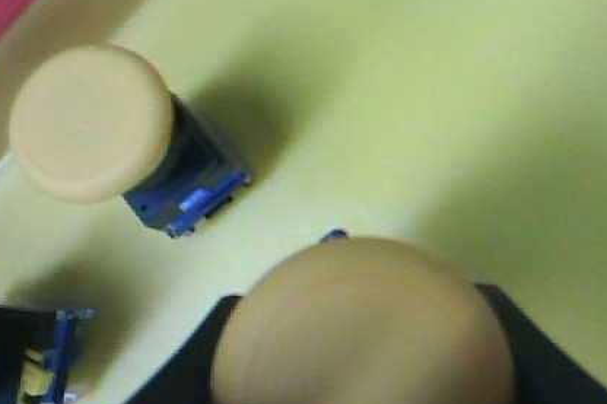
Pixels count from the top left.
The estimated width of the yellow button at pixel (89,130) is 4 centimetres.
